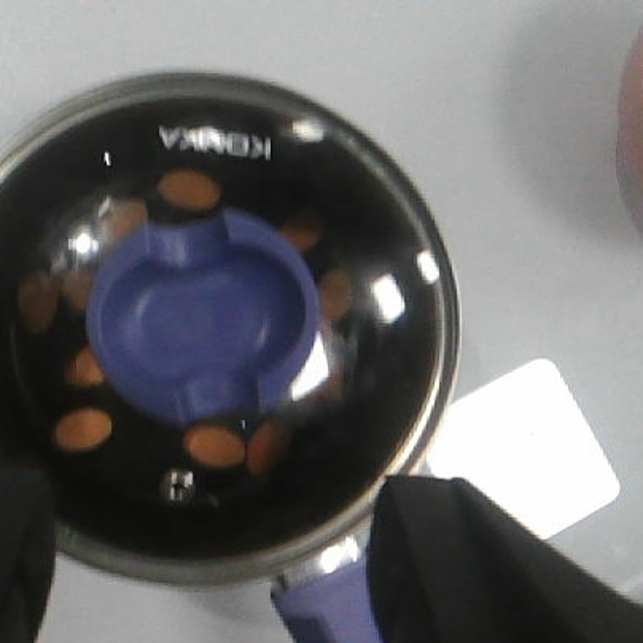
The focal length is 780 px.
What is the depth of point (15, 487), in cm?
10.5
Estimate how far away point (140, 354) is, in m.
0.20
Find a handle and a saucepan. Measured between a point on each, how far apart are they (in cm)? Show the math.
Handle: pixel (325, 613), depth ≈ 25.8 cm
Saucepan: pixel (191, 317), depth ≈ 21.0 cm
Difference in the image plane ≈ 10.5 cm
Depth difference = 25.8 - 21.0 = 4.8 cm
Straight-line distance = √(difference in the image plane² + depth difference²) = √(10.5² + 4.8²) = 11.5 cm
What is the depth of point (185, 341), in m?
0.21
